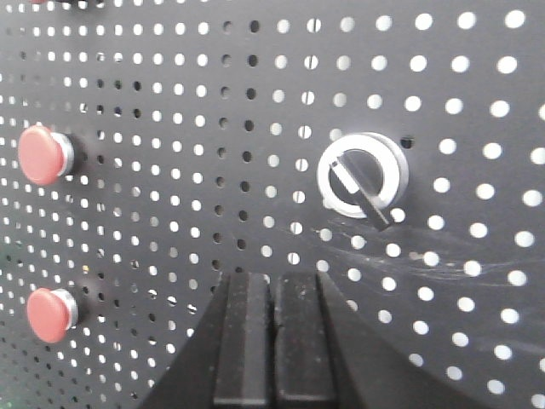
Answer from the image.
Identify whichever of the black lever near 362,176 and pixel 178,246 lies farther from the camera.

My answer is pixel 178,246.

Is the distance from the camera to pixel 424,84 smaller than the distance from the camera to pixel 266,141?

yes

Tell me the distance from the camera to pixel 494,306.

Looks like 167 mm.

From this vantage point, how far off is pixel 364,26?

It's about 178 mm away.

Please give distance of the black lever near 362,176 from pixel 266,141.

Somewhere around 58 mm.

